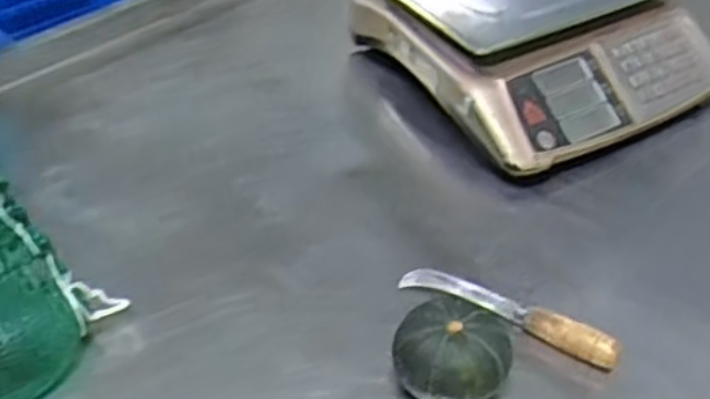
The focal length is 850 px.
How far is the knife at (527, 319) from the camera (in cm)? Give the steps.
Edges: (405, 273), (618, 359)
Actual size across the view ≈ 20.4 cm
Size in pixels = √((618 - 405)² + (359 - 273)²) = 230 px
Distance = focal length · actual size / size in pixels = 850 · 20.4 / 230 = 75.4 cm
